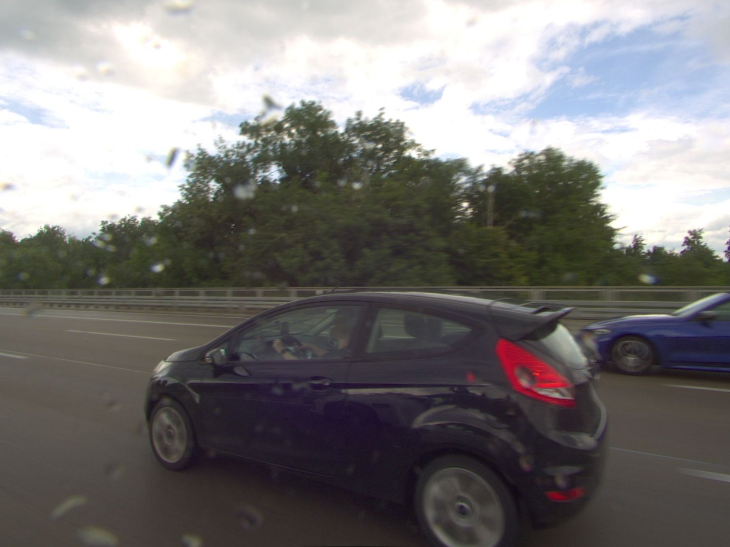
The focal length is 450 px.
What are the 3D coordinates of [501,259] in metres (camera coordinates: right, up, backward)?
(8.18, 0.78, -27.10)

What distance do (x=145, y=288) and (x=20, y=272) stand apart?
108 ft

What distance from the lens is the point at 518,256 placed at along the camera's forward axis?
2938 centimetres

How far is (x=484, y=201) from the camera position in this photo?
35.3 meters

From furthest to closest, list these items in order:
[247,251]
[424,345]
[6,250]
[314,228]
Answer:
1. [6,250]
2. [247,251]
3. [314,228]
4. [424,345]

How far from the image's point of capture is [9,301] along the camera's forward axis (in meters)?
39.2

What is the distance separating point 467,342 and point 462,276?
84.2ft

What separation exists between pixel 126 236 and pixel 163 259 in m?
41.1

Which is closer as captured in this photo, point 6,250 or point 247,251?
point 247,251

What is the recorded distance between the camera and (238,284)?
31.9 meters

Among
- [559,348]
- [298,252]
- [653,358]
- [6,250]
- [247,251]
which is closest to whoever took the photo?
[559,348]

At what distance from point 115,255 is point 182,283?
45.6 meters

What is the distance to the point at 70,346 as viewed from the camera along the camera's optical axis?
1138cm

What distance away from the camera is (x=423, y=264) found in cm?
2623

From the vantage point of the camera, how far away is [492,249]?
27339 millimetres

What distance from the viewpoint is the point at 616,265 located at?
40.9 metres

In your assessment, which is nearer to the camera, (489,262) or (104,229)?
(489,262)

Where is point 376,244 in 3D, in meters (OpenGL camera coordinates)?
(0.67, 1.64, -26.45)

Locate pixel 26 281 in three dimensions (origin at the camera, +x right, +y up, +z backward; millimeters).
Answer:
(-43252, -1012, -56147)

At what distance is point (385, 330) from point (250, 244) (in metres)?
29.1

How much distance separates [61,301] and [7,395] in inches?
1312

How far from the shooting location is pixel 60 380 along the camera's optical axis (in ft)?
23.6
